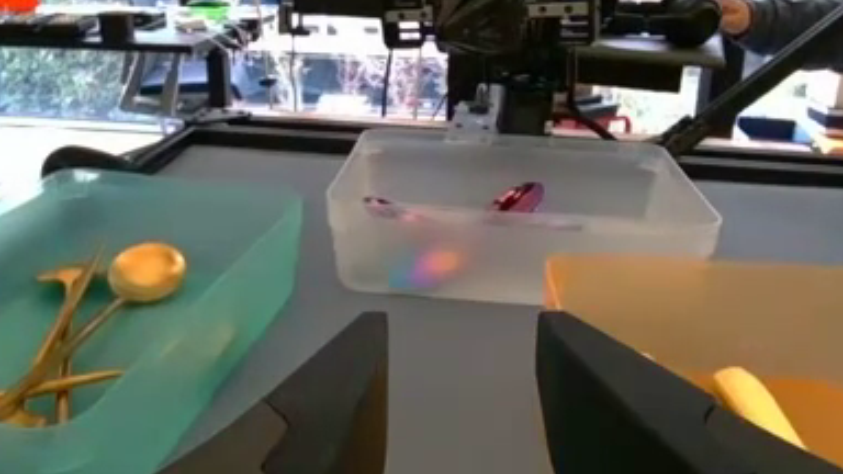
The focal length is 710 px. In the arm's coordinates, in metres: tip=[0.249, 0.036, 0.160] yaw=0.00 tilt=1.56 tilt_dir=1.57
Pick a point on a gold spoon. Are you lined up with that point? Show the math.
Gold spoon: pixel (148, 266)
Spot straight below the gripper: below the image
Offset right in the image ≈ -0.168 m
Offset up in the image ≈ 0.324 m
Image right, in the arm's axes = (cos(yaw), sin(yaw)) = (cos(0.00), sin(0.00)) = (1.000, 0.000)
Image up, in the arm's axes = (-sin(yaw), cos(yaw)) = (0.000, 1.000)
Move = offset right × image right + offset up × image up = -0.168 × (1.000, 0.000) + 0.324 × (0.000, 1.000) = (-0.168, 0.324) m
Goal = tip + move = (0.249, 0.036) + (-0.168, 0.324) = (0.081, 0.360) m
Length of the move = √((-0.168)² + 0.324²) = 0.365 m
Lined up (within 0.02 m)? 0.365 ≥ 0.02, so no
